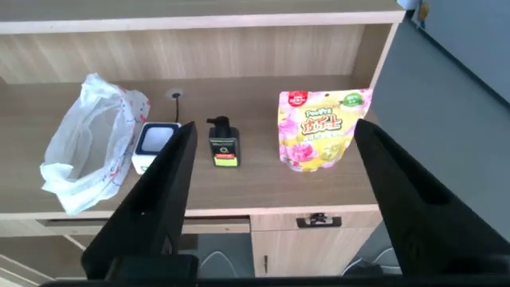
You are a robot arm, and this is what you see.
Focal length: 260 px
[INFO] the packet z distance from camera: 19.7 inches
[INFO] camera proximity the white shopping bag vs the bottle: The bottle
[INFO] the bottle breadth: 2.4 inches
